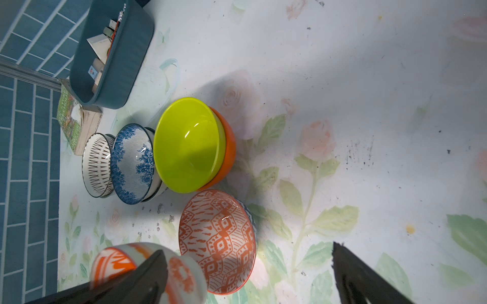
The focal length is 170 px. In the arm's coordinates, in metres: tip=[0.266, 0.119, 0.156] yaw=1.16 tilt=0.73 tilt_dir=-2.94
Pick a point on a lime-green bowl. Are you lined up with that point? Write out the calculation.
Lime-green bowl: at (190, 144)
Where the gripper would land, going straight down: (298, 211)
Gap right in the picture ≈ -0.149 m
Gap up in the picture ≈ 0.088 m
Picture right, in the arm's axes = (cos(yaw), sin(yaw)) = (cos(1.16), sin(1.16)) = (0.399, 0.917)
Picture up, in the arm's axes = (-sin(yaw), cos(yaw)) = (-0.917, 0.399)
Move = gap right × picture right + gap up × picture up = -0.149 × (0.399, 0.917) + 0.088 × (-0.917, 0.399) = (-0.140, -0.102) m
New position = tip + move = (0.266, 0.119) + (-0.140, -0.102) = (0.126, 0.017) m
Length of the move = √((-0.140)² + (-0.102)²) = 0.173 m
Lined up (within 0.02 m)? 0.173 ≥ 0.02, so no
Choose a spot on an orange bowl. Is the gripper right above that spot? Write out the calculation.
Orange bowl: at (230, 150)
Where the gripper would land, going straight down: (298, 211)
Gap right in the picture ≈ -0.073 m
Gap up in the picture ≈ 0.073 m
Picture right, in the arm's axes = (cos(yaw), sin(yaw)) = (cos(1.16), sin(1.16)) = (0.399, 0.917)
Picture up, in the arm's axes = (-sin(yaw), cos(yaw)) = (-0.917, 0.399)
Move = gap right × picture right + gap up × picture up = -0.073 × (0.399, 0.917) + 0.073 × (-0.917, 0.399) = (-0.096, -0.038) m
New position = tip + move = (0.266, 0.119) + (-0.096, -0.038) = (0.170, 0.081) m
Length of the move = √((-0.096)² + (-0.038)²) = 0.103 m
Lined up (within 0.02 m)? 0.103 ≥ 0.02, so no
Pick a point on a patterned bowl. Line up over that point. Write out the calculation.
Patterned bowl: at (95, 163)
Where the gripper would land, going straight down: (298, 211)
Gap right in the picture ≈ -0.404 m
Gap up in the picture ≈ 0.067 m
Picture right, in the arm's axes = (cos(yaw), sin(yaw)) = (cos(1.16), sin(1.16)) = (0.399, 0.917)
Picture up, in the arm's axes = (-sin(yaw), cos(yaw)) = (-0.917, 0.399)
Move = gap right × picture right + gap up × picture up = -0.404 × (0.399, 0.917) + 0.067 × (-0.917, 0.399) = (-0.223, -0.344) m
New position = tip + move = (0.266, 0.119) + (-0.223, -0.344) = (0.043, -0.225) m
Length of the move = √((-0.223)² + (-0.344)²) = 0.410 m
Lined up before moving (within 0.02 m)? 0.410 ≥ 0.02, so no
